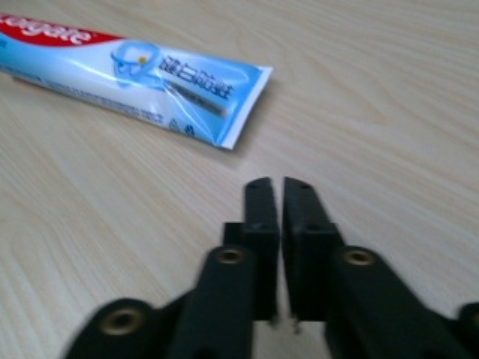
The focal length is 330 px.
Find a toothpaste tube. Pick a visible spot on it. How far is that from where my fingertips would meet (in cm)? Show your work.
Where the fingertips would meet: pixel (269, 198), depth ≈ 11.2 cm
Toothpaste tube: pixel (189, 91), depth ≈ 17.3 cm
Ahead = object depth − fingertip depth = 17.3 − 11.2 = 6.1 cm
Right of the fingertips ≈ -3.8 cm
Down from the fingertips ≈ -5.3 cm
Distance = √(ahead² + right² + down²) = √(6.1² + (-3.8)² + (-5.3)²) = 8.9 cm
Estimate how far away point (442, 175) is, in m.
0.15
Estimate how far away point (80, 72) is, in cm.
18.5
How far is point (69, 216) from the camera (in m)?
0.16
